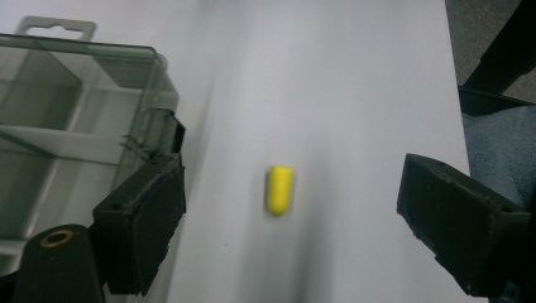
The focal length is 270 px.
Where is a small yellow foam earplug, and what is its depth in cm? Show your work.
Location: (278, 190)
Edges: (278, 215), (281, 166)
Size in the image = √((281 − 278)² + (215 − 166)²) = 49 px
Actual size ≈ 2.5 cm
Depth = focal length × actual size ÷ size in the image = 270 × 2.5 ÷ 49 = 13.8 cm
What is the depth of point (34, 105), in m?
0.135
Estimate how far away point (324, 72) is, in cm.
17.5
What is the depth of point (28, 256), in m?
0.053
